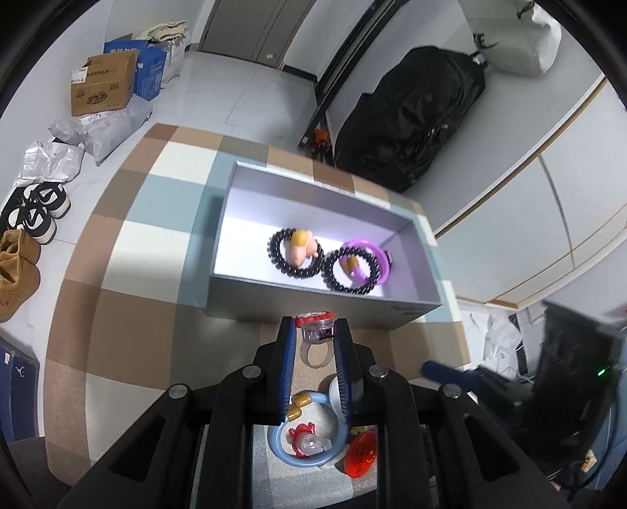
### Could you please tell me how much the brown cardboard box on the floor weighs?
I'm sorry, but the photo can't tell me its weight.

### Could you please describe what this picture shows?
A black two-fingered gripper is over a checked tabletop with hair ties and small trinkets, some of them in an open box, while shoes, cardboard boxes and a black bag can be seen around the room.

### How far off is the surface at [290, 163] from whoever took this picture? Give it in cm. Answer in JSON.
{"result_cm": 29.0}

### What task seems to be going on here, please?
Sorting hair ties and trinkets into a box

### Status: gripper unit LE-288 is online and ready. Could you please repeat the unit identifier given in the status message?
LE-288

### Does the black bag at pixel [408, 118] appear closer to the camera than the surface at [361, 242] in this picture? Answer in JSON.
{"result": false}

